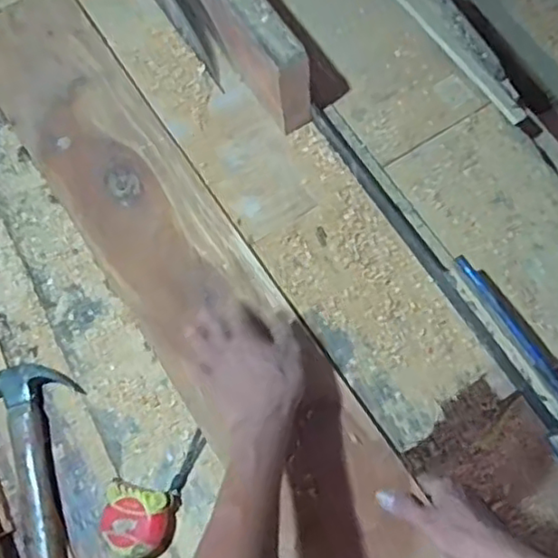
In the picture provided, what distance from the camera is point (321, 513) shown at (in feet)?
2.290

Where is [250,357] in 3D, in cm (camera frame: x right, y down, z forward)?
(-2.8, 7.9, 65.6)

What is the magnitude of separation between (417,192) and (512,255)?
0.482 feet

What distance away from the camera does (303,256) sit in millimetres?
815

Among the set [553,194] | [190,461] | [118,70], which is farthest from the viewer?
[118,70]

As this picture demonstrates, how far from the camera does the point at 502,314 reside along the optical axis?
70.7cm

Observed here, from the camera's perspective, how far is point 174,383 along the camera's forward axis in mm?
769

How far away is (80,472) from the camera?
0.759 metres

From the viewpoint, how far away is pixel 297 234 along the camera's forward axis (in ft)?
2.706

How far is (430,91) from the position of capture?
87.3 centimetres

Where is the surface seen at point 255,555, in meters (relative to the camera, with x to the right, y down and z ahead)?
(-0.016, 0.201, 0.475)

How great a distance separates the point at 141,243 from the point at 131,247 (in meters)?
0.013

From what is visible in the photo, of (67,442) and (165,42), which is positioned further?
(165,42)

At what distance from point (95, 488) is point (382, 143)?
21.65 inches

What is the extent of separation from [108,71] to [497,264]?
0.585m

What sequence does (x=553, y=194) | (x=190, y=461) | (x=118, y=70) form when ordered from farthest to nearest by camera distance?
(x=118, y=70)
(x=553, y=194)
(x=190, y=461)

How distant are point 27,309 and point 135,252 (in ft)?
0.490

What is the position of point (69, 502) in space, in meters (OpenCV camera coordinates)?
(-0.233, 0.250, 0.748)

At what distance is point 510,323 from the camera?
70.4cm

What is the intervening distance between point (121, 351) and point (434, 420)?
1.245ft

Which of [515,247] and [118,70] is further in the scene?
[118,70]

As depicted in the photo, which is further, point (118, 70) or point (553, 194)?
point (118, 70)

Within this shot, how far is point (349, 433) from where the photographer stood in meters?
0.721
